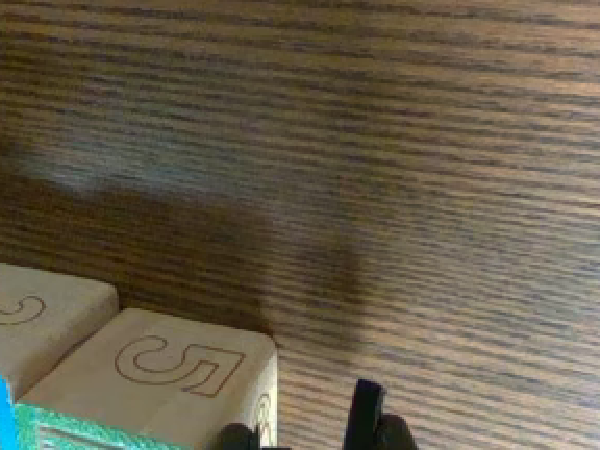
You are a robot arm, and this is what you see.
- far object the spot at x=130, y=301 vs the spot at x=323, y=165: spot at x=130, y=301
- the spot at x=353, y=265 distance from the spot at x=130, y=301 (cm): 4.3
- the spot at x=451, y=311 z distance from camera (cm): 10.4
- estimated 3D distance, the spot at x=382, y=219 to the spot at x=323, y=165 (cm): 1.2
- the spot at x=384, y=201 distance to camera (cm): 10.1
- depth at the spot at x=382, y=219 (cm): 10.2
- measured depth of the spot at x=444, y=119 (cm): 9.4
- the spot at x=353, y=265 distance from lens (cm): 10.6
